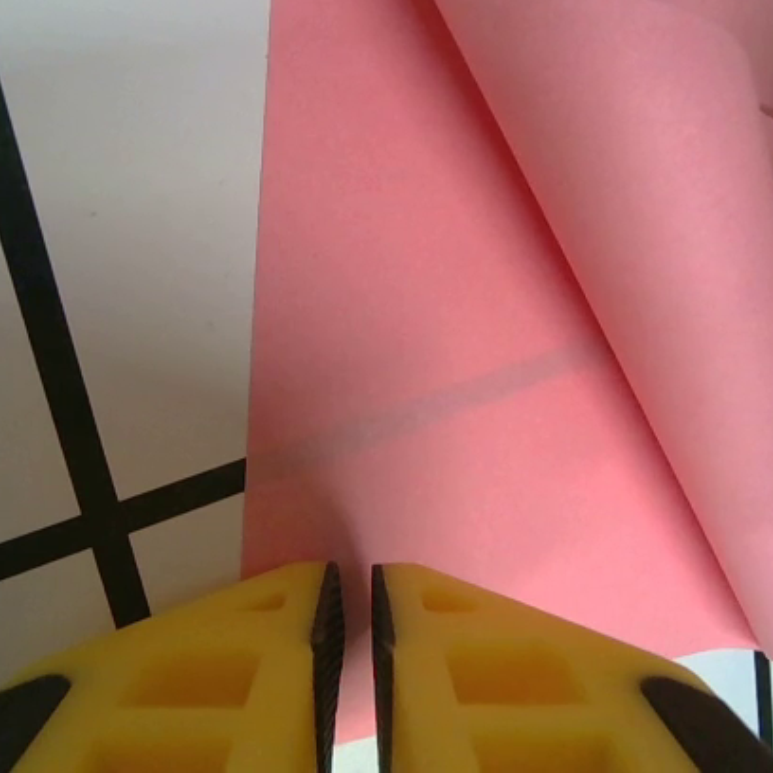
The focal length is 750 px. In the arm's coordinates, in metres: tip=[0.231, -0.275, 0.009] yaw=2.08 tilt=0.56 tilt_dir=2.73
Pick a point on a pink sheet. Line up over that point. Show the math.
Pink sheet: at (556, 80)
Where the gripper would land: (346, 588)
Offset right in the image ≈ 0.019 m
Offset up in the image ≈ 0.061 m
Image right, in the arm's axes = (cos(yaw), sin(yaw)) = (cos(2.08), sin(2.08)) = (-0.487, 0.873)
Image up, in the arm's axes = (-sin(yaw), cos(yaw)) = (-0.873, -0.487)
Move = offset right × image right + offset up × image up = 0.019 × (-0.487, 0.873) + 0.061 × (-0.873, -0.487) = (-0.063, -0.013) m
Target = tip + move = (0.231, -0.275) + (-0.063, -0.013) = (0.168, -0.288) m
Length of the move = √((-0.063)² + (-0.013)²) = 0.064 m
Already lined up (within 0.02 m)? 0.064 ≥ 0.02, so no
